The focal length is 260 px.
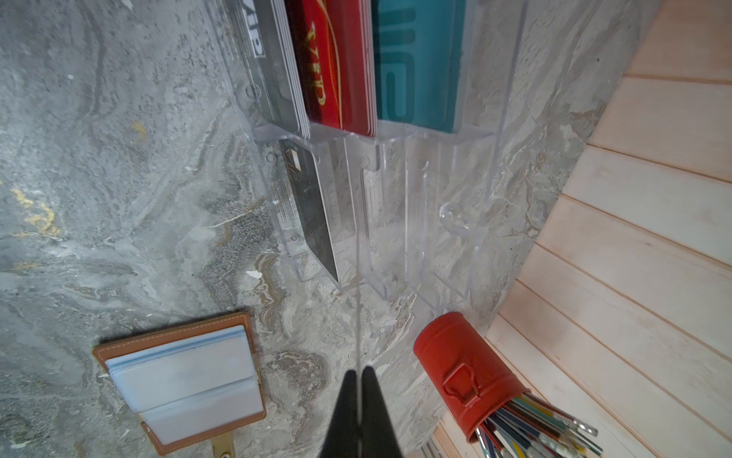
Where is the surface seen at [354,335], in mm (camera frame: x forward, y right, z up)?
(307, -5, -111)

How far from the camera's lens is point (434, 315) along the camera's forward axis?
35.8 centimetres

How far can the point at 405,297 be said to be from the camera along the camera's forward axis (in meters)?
0.309

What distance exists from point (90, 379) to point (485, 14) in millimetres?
391

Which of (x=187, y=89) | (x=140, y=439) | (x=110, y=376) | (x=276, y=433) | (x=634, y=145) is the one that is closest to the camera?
(x=187, y=89)

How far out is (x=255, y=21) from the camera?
109 millimetres

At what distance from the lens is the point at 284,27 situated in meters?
0.099

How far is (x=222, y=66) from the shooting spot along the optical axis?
139 mm

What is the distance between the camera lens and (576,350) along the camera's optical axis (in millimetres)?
373

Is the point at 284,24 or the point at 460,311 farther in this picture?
the point at 460,311

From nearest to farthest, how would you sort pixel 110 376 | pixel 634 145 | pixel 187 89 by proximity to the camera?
pixel 187 89, pixel 110 376, pixel 634 145

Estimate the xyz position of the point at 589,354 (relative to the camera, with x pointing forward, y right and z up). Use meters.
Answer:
(0.358, 0.325, -0.154)

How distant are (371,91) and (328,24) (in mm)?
30

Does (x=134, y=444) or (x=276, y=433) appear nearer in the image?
(x=134, y=444)

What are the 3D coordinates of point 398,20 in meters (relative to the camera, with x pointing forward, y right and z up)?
(0.091, 0.014, 0.072)

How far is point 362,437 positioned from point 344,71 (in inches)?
4.67

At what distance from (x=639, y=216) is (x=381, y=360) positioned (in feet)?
1.160

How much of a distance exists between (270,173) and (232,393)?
0.702 feet

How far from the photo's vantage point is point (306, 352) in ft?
0.943

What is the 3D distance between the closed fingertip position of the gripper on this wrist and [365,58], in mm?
113

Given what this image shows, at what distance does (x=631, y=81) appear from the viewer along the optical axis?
0.288 m

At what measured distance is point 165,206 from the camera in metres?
0.162

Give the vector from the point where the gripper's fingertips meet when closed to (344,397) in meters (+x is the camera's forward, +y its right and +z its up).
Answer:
(-0.017, -0.003, 0.006)

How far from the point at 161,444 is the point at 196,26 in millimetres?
338

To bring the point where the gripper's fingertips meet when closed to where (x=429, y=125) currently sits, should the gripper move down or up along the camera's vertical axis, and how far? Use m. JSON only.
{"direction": "up", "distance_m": 0.094}

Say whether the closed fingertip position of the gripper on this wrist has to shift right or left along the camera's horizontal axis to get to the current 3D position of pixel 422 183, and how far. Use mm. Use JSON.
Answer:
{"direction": "right", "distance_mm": 59}

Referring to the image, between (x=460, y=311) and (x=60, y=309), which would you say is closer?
(x=60, y=309)
